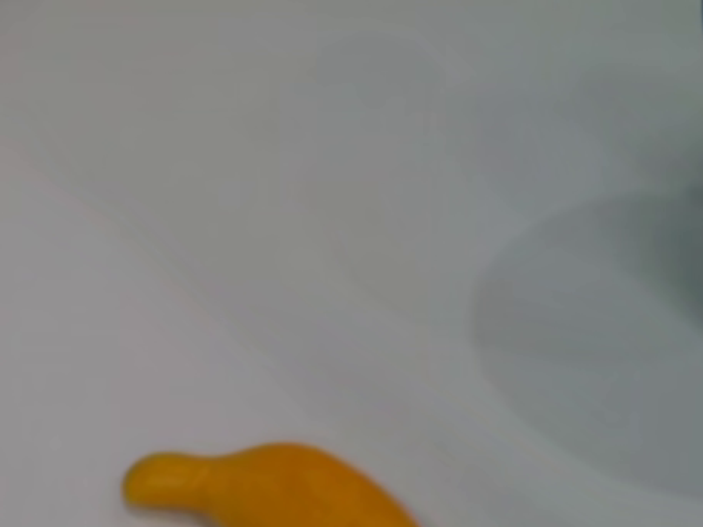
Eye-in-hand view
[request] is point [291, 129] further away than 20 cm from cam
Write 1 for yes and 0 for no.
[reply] 1
